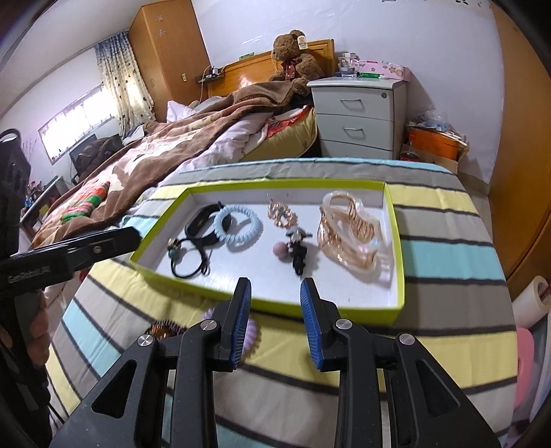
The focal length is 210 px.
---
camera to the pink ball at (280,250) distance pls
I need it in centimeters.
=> Approximately 19.9 cm.
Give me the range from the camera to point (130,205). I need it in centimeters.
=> Approximately 53.8 cm.
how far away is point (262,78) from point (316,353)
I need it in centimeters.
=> Approximately 183.4 cm.
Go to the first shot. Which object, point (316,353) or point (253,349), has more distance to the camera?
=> Point (253,349).
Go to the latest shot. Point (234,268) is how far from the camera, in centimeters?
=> Approximately 21.0 cm.
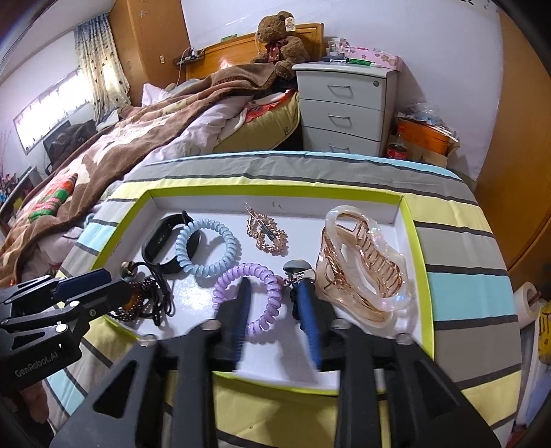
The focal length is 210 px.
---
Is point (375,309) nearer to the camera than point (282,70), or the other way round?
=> Point (375,309).
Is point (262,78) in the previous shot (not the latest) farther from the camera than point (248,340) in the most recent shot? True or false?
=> True.
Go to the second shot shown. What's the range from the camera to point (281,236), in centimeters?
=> Approximately 18.0 cm.
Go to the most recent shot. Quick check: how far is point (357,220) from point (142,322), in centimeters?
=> Approximately 19.5 cm.
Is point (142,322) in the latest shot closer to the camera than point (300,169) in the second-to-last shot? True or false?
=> True.
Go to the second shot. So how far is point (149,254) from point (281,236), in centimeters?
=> Approximately 12.7 cm.
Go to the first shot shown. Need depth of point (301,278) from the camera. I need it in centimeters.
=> Approximately 18.7 cm.
